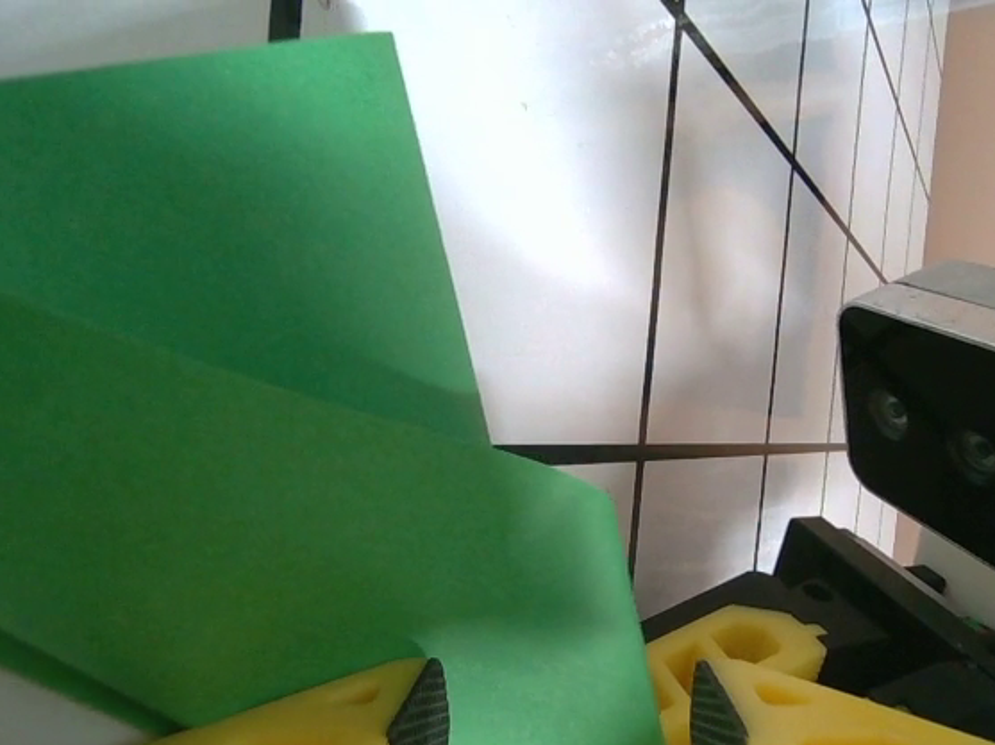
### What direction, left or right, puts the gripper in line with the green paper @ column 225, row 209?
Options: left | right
left

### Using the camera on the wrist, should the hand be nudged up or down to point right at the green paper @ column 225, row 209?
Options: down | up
up

